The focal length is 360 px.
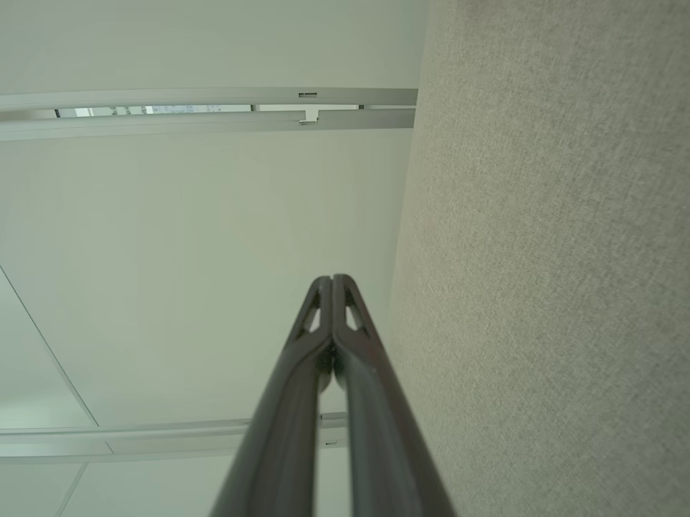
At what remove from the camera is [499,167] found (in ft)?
0.76

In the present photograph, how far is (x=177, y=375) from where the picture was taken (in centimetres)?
104.6

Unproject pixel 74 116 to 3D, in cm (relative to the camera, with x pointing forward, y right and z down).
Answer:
(64.5, -53.2, -28.0)

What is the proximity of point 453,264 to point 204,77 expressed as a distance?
1.988 feet

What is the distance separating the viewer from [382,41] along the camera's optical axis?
25.56 inches

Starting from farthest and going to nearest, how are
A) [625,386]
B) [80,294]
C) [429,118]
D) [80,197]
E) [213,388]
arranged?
[213,388]
[80,294]
[80,197]
[429,118]
[625,386]

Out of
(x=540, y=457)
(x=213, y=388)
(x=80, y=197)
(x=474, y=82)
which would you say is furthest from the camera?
(x=213, y=388)

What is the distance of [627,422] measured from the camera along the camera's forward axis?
6.18 inches

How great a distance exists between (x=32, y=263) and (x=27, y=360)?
35.7 cm

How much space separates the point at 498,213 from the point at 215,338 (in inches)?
36.41

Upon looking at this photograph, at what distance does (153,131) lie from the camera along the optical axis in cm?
68.0

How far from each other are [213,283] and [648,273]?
87.8cm

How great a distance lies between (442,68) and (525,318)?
9.13 inches

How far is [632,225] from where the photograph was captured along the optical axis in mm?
147

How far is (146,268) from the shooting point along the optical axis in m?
0.84

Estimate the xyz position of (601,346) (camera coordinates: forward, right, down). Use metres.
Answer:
(0.166, 0.116, 0.040)

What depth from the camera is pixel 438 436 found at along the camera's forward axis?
363 mm

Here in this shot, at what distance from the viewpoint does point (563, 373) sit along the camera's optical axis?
19.0cm

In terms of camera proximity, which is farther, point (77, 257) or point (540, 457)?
point (77, 257)

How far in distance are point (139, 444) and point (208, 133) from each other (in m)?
1.08

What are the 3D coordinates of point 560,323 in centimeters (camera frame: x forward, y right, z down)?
(18.9, 11.1, 3.4)

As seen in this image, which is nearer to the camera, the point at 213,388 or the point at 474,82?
the point at 474,82
